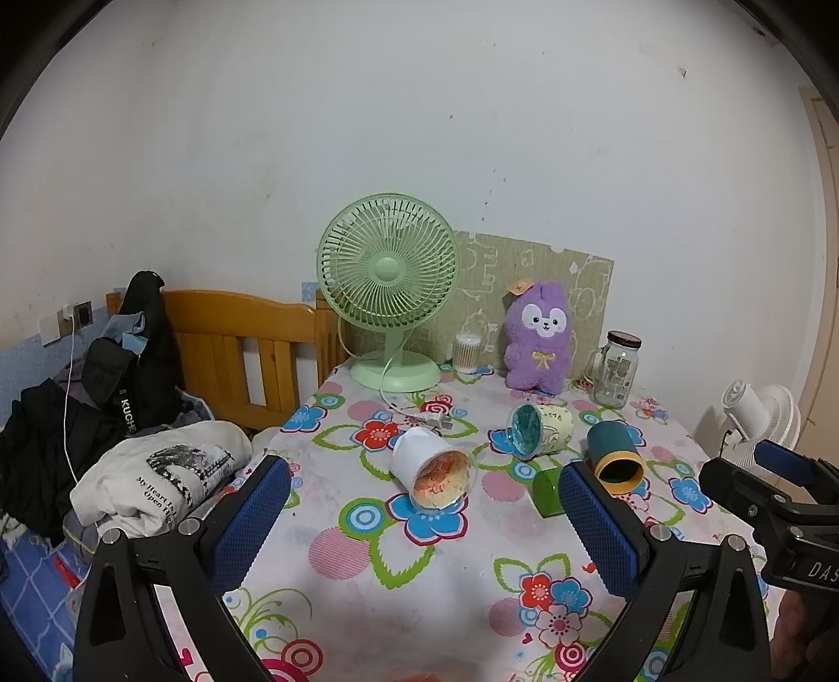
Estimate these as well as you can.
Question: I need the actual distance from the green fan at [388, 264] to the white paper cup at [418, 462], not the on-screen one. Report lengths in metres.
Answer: 0.278

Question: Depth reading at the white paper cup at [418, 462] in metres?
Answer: 0.296

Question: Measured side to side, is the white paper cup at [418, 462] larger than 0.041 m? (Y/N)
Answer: Y.

